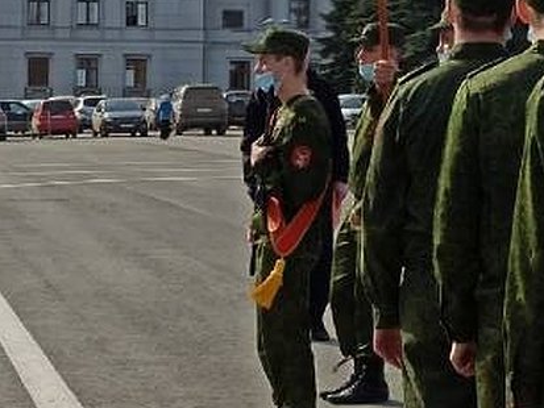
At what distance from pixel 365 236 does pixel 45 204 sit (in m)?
19.8

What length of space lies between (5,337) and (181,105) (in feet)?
177

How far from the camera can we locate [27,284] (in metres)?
14.3

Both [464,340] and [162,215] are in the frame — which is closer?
[464,340]

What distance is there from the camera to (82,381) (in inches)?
370

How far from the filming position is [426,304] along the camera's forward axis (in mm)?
5054

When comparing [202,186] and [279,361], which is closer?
[279,361]

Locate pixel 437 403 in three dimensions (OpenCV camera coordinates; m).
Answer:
(0.48, 0.57, 4.95)

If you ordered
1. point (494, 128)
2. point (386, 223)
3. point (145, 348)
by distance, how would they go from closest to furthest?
point (494, 128), point (386, 223), point (145, 348)

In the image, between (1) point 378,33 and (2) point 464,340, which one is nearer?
(2) point 464,340

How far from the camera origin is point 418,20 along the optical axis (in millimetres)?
62652

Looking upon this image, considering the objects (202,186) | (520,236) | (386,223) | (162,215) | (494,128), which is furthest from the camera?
(202,186)

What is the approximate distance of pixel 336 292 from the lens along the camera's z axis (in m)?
9.02

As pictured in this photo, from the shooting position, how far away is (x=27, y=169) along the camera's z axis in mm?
36932

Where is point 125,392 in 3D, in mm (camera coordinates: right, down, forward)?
(-777, 1007, 9052)

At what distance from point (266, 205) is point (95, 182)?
79.6 ft

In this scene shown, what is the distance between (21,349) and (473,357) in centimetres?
658

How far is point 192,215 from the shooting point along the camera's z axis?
23.0m

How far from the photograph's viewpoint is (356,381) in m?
9.03

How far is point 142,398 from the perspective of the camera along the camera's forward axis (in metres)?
8.89

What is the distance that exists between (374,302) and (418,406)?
0.37 metres

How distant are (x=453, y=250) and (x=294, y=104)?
2.78 meters

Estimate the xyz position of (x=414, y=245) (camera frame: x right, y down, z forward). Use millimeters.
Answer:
(425, 125, 5153)
